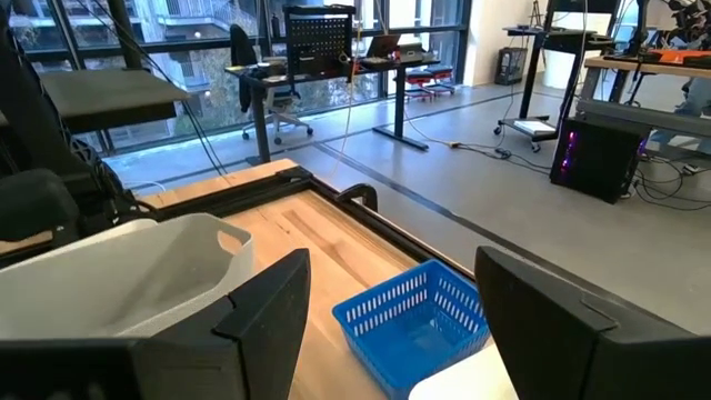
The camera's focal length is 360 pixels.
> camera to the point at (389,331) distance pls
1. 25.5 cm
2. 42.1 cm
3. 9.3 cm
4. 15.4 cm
2. 42.1 cm
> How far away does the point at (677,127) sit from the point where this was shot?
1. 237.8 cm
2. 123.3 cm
1. 237.8 cm
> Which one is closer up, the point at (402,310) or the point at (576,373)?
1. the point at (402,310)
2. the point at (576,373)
2. the point at (576,373)
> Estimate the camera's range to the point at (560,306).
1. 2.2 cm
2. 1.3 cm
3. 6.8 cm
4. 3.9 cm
3. 6.8 cm
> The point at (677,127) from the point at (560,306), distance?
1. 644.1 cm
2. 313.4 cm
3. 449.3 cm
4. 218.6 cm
2. 313.4 cm
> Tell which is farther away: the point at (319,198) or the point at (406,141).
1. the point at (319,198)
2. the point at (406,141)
2. the point at (406,141)
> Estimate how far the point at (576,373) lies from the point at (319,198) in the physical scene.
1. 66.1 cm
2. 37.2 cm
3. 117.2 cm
1. 66.1 cm
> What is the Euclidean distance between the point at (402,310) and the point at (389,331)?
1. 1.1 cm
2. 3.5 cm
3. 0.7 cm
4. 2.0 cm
2. 3.5 cm
